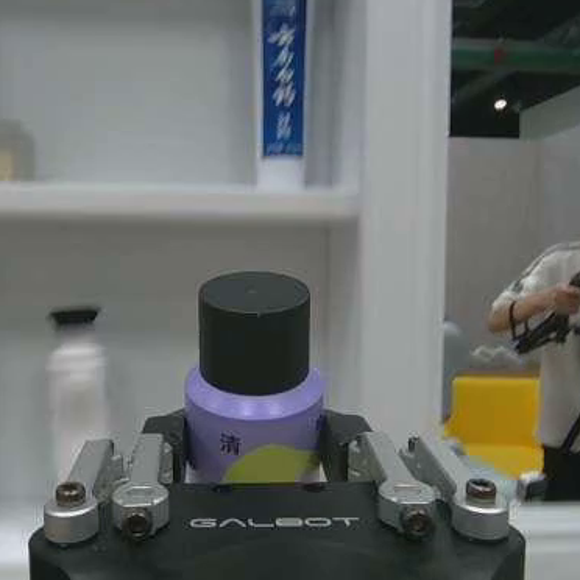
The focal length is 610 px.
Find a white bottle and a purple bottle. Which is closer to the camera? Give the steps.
White bottle: pixel (75, 367), depth ≈ 36.7 cm
Purple bottle: pixel (253, 390), depth ≈ 18.9 cm
Comparison: 18.9 < 36.7
Closer: purple bottle
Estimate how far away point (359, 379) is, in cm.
34.4
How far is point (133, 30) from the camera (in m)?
0.415
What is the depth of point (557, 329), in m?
1.469
